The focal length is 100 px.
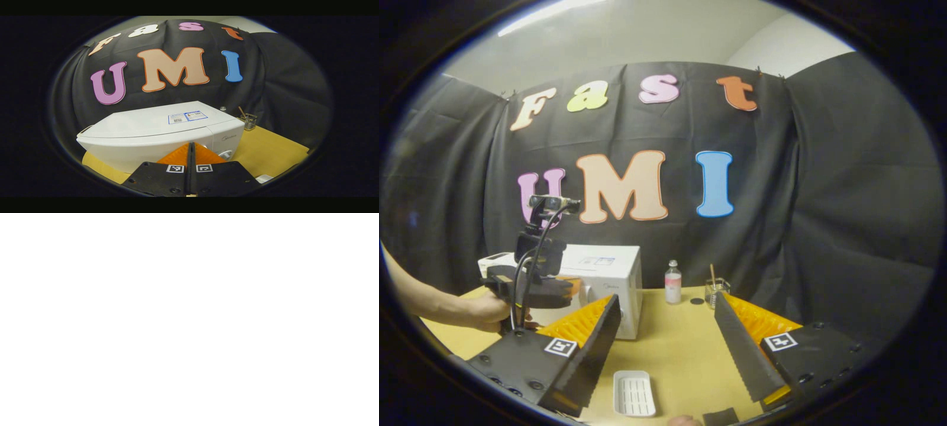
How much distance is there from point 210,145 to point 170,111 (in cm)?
17.3

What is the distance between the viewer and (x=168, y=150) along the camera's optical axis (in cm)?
14.1

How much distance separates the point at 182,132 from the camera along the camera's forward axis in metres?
0.163

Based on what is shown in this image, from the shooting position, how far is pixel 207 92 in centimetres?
53.4

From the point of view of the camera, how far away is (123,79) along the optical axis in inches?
15.41

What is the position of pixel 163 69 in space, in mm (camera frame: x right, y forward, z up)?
(-131, 433, 224)

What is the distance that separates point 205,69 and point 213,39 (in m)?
0.265

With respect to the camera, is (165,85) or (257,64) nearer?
(165,85)

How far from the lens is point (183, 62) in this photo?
448mm

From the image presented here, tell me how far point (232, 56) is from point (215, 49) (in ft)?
0.459

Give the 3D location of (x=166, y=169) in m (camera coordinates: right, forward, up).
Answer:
(-0.021, 0.067, -0.063)

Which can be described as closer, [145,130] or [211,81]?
[145,130]

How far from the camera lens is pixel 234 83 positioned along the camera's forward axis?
57.2cm

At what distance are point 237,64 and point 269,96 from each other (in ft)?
1.432

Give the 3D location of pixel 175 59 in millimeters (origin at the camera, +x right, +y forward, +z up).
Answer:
(-73, 436, 288)

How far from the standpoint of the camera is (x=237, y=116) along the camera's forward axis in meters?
0.638

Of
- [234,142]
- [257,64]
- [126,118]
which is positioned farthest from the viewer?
[257,64]

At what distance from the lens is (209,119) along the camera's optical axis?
0.679ft

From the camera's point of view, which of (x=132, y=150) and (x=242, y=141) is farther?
(x=242, y=141)

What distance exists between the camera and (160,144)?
13.5 cm

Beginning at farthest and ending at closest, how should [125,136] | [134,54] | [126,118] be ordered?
[134,54] → [126,118] → [125,136]

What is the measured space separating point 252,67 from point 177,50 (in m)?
0.573

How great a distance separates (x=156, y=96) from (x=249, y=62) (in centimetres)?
72.7
